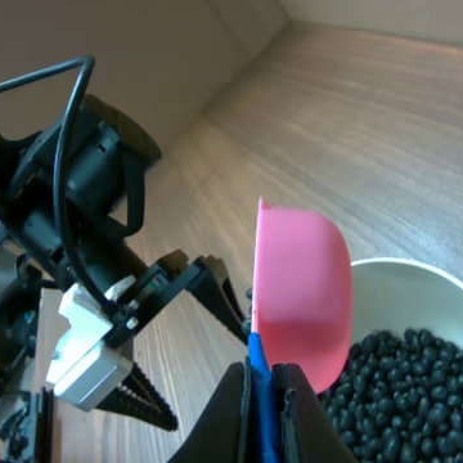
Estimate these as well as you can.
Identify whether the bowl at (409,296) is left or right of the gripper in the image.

right

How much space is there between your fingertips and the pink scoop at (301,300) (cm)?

3.6 cm

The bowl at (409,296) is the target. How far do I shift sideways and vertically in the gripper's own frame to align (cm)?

9.3 cm right, 8.2 cm down

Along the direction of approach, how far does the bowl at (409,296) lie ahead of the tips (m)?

0.161 m

